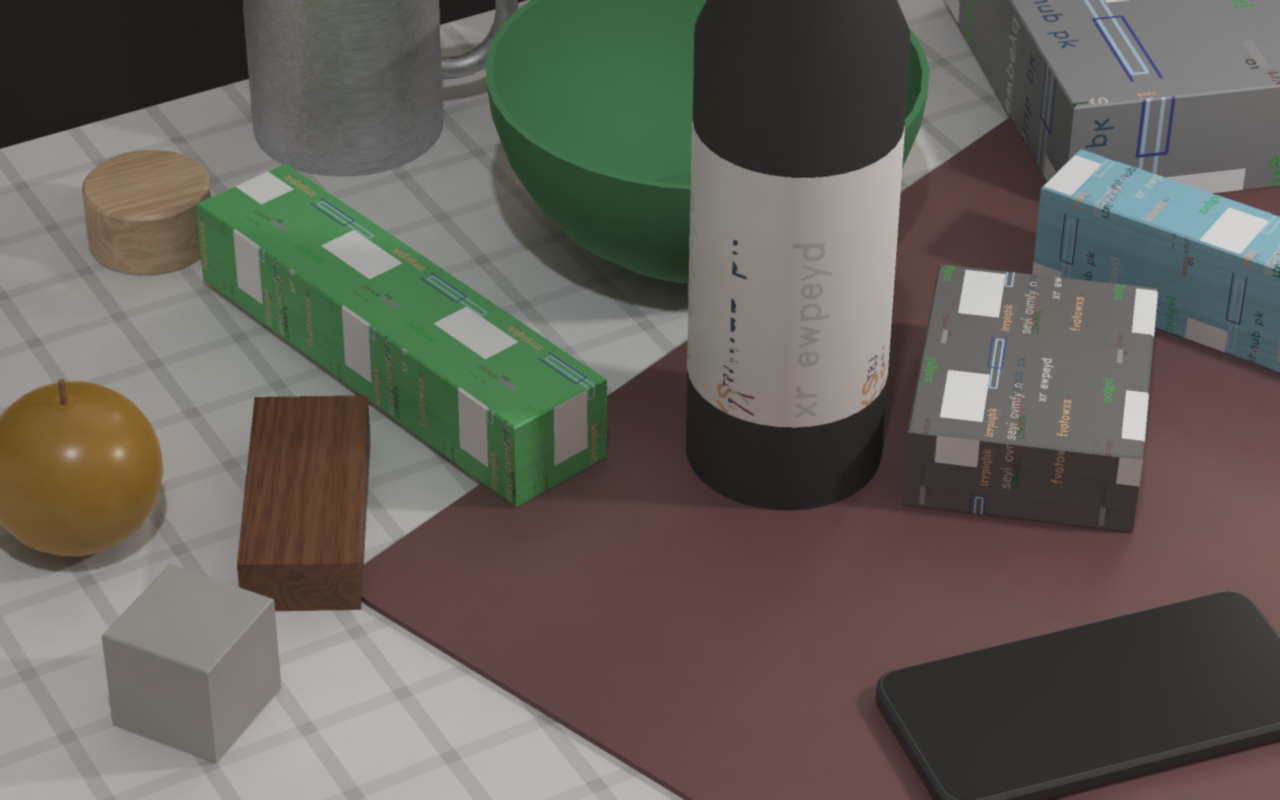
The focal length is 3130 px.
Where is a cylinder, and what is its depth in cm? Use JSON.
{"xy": [145, 211], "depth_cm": 129.0}
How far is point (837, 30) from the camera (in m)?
1.06
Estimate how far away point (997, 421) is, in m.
1.17
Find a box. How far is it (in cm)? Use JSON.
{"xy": [1032, 398], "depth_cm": 117.7}
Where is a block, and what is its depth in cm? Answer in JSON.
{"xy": [192, 662], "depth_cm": 105.2}
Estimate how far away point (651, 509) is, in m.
1.18
